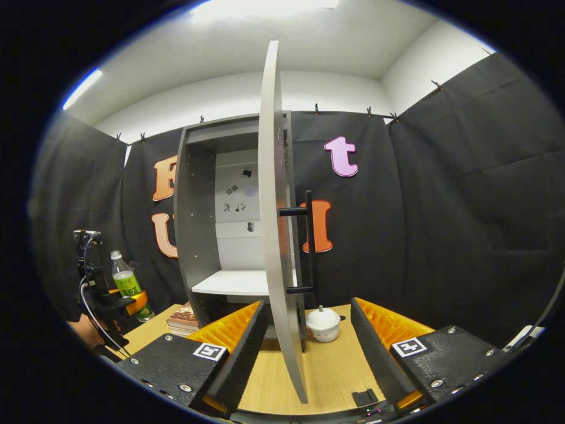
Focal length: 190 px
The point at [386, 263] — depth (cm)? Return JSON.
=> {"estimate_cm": 74.9}
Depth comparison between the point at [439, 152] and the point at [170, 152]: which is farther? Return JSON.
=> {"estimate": "point at [170, 152]"}
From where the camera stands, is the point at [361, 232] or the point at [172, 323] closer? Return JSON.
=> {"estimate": "point at [172, 323]"}
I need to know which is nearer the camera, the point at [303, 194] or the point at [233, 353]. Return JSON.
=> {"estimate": "point at [233, 353]"}
